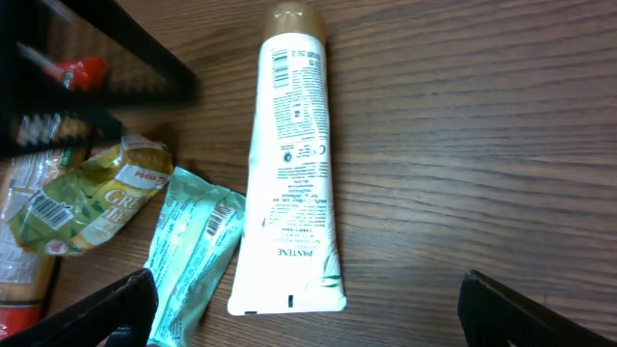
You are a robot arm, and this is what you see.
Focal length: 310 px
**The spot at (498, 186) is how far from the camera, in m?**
0.196 m.

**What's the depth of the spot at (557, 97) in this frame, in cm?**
19.5 cm.

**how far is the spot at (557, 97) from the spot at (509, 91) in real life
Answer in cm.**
The distance is about 2.7 cm.

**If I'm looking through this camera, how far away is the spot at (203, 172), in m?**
Depth: 0.272 m.

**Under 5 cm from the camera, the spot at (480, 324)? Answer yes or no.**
No.

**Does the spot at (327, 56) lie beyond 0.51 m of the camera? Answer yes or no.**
No.

